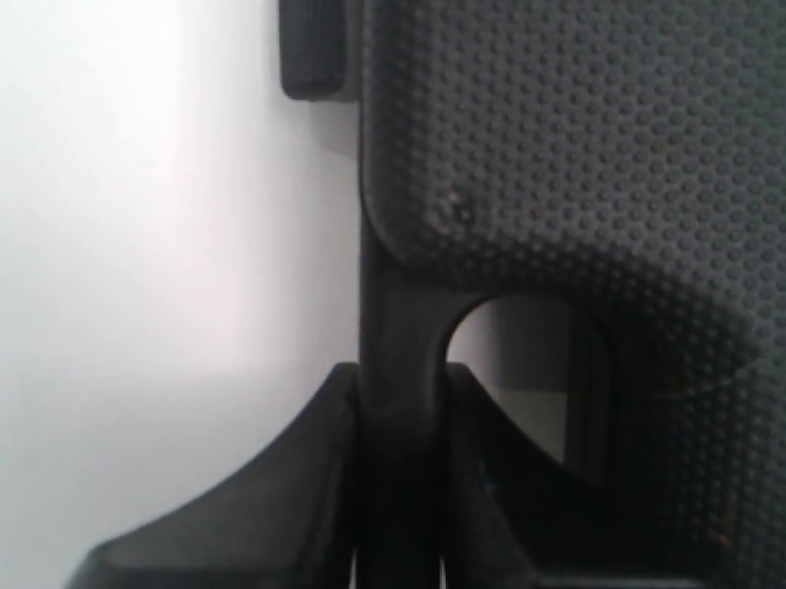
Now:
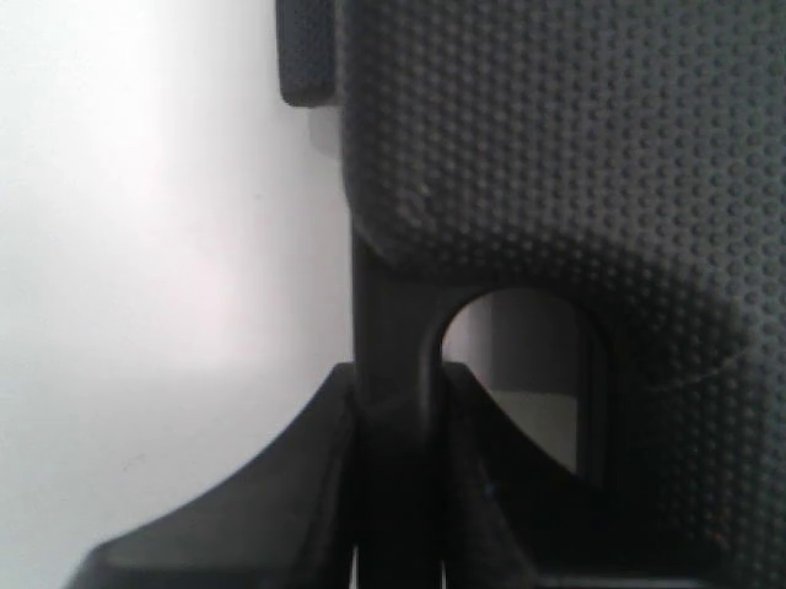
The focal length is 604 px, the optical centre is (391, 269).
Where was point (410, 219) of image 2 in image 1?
moved
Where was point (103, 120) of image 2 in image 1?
out of view
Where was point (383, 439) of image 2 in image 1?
moved
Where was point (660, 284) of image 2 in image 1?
moved
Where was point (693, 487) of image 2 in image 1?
moved
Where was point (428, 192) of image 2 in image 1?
moved
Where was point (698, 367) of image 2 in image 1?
moved
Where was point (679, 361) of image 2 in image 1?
moved
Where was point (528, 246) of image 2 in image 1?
moved
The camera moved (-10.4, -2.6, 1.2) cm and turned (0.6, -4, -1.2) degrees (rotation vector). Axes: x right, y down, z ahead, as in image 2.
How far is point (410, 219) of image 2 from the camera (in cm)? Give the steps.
In image 1: it moved, so can't triangulate
Depth ≈ 7.3 cm
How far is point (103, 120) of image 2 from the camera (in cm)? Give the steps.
In image 1: out of view, so can't triangulate
Depth ≈ 12.8 cm
